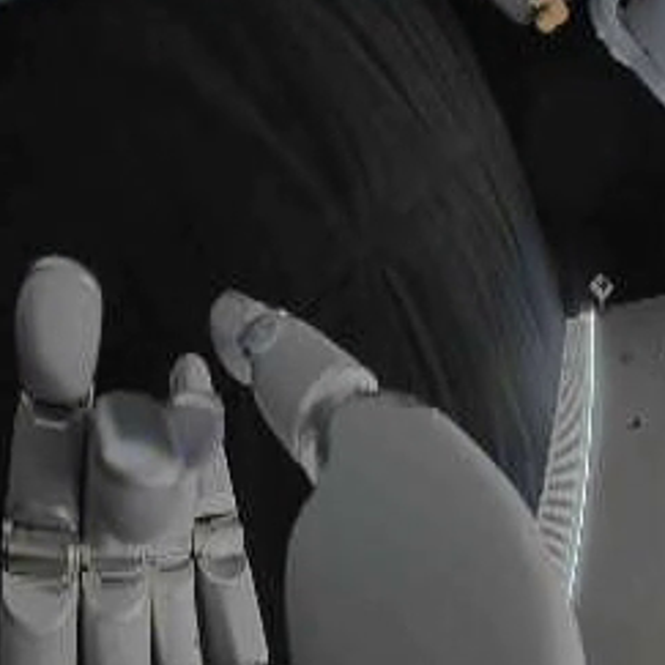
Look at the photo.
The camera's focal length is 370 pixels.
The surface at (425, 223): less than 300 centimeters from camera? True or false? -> true
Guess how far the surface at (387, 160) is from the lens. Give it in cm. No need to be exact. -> 117 centimeters
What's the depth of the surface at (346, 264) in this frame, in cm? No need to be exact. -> 94 centimeters
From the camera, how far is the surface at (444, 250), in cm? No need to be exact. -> 134 centimeters
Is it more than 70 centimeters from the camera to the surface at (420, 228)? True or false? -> true
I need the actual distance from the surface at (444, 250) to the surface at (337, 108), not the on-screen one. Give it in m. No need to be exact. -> 0.55 meters
